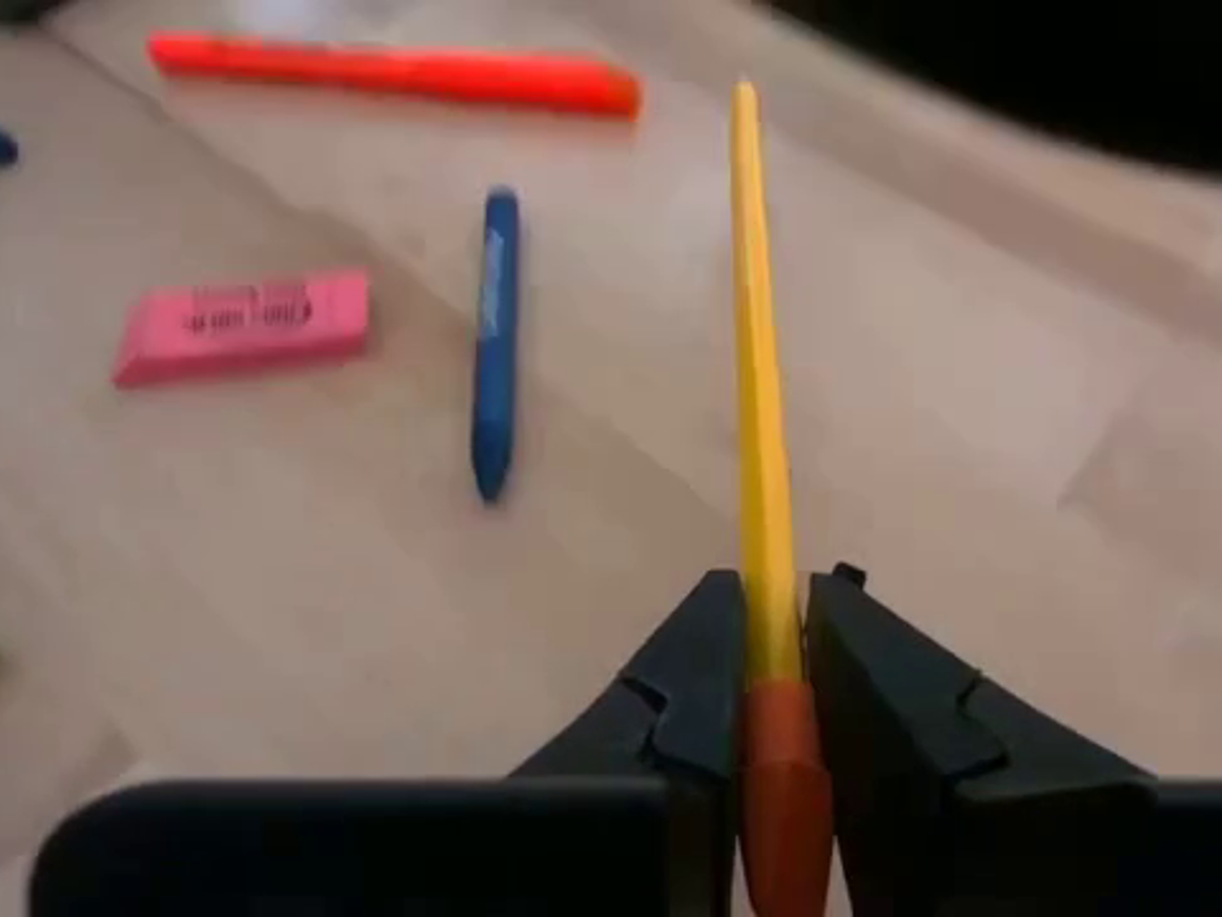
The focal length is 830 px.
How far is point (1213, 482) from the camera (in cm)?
16.7
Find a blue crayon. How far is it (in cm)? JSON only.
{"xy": [497, 291], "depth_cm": 18.0}
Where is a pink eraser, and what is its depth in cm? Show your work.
Location: (278, 322)
Endpoints: (122, 342), (367, 308)
Size in the image = √((367 − 122)² + (342 − 308)²) = 247 px
Physical size ≈ 4.8 cm
Depth = focal length × physical size / size in the image = 830 × 4.8 / 247 = 16.1 cm
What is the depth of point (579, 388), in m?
0.171
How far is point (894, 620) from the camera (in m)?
0.090
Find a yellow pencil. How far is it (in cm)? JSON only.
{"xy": [787, 839], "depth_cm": 8.2}
